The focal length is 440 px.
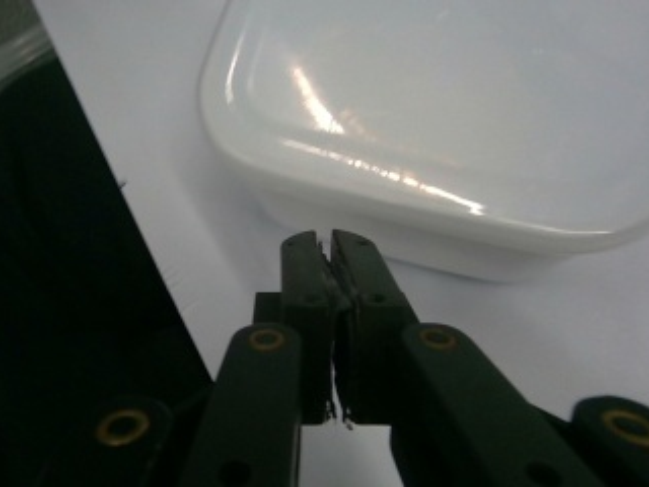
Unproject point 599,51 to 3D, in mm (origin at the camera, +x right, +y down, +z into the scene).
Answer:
(68, -48, 115)

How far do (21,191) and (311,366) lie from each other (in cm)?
27.5

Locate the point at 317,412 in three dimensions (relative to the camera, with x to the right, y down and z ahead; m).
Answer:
(-0.001, 0.030, 0.077)

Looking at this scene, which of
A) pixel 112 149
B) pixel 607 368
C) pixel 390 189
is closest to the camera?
pixel 390 189

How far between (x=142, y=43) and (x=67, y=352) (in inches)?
6.71

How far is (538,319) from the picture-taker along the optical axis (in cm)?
16.0

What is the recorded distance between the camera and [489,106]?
113 mm

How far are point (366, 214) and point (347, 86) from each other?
35 millimetres

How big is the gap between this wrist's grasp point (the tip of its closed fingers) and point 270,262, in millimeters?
64

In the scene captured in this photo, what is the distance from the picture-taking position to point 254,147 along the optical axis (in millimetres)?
115

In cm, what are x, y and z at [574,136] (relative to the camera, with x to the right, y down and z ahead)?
(5.9, -2.5, 10.8)

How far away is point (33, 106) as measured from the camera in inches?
11.30

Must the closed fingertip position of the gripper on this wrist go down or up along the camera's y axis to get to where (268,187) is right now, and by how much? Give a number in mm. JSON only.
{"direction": "up", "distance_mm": 21}

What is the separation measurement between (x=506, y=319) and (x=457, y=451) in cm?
12.0

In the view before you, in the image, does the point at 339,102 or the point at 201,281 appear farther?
the point at 201,281

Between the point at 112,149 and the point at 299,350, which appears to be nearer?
the point at 299,350

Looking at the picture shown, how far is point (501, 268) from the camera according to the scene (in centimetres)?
16.1

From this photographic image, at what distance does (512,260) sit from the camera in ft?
0.522

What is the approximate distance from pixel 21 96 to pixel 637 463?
14.49 inches

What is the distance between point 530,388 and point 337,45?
127 millimetres

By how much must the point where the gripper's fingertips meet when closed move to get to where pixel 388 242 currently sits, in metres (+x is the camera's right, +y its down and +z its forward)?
(0.023, -0.007, 0.044)

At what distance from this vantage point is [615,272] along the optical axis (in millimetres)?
163

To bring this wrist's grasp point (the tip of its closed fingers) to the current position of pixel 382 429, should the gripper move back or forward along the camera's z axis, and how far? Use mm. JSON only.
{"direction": "forward", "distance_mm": 41}

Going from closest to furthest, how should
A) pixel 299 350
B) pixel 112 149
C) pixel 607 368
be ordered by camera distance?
pixel 299 350 → pixel 607 368 → pixel 112 149

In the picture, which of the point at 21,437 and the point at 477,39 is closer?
the point at 477,39

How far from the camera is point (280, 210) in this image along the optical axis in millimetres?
170

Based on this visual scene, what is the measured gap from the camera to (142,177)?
0.189 metres
